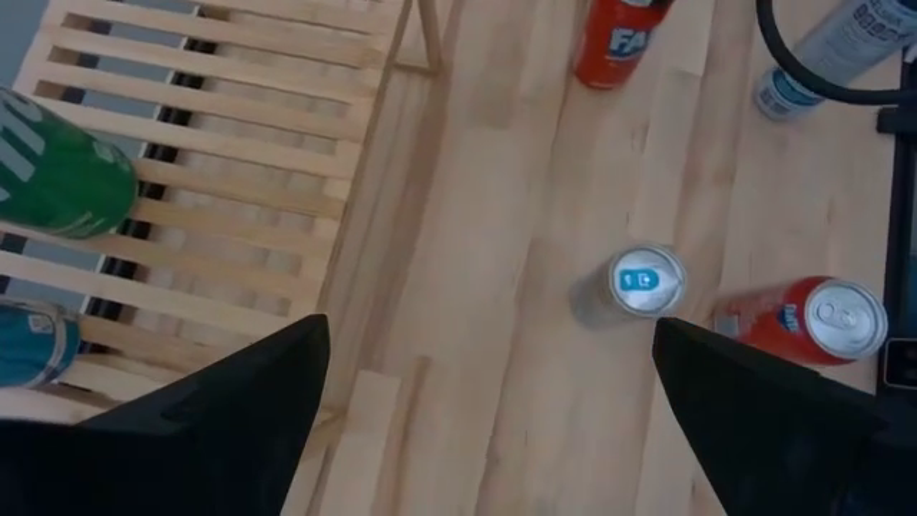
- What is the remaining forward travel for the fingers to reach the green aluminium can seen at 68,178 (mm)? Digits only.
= 149
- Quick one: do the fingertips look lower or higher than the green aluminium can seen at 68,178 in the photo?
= lower
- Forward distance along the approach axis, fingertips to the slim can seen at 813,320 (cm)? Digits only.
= 19.1
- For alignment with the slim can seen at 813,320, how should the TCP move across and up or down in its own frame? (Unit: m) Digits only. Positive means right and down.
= (0.234, 0.091)
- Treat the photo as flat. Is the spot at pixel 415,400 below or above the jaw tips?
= below
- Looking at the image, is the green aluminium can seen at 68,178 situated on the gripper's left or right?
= left
